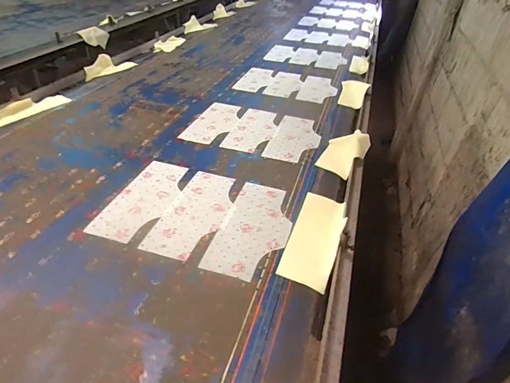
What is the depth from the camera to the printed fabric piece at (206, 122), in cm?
124.3
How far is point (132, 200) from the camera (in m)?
0.889
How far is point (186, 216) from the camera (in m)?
0.850
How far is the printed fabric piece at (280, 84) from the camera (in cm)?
161.2
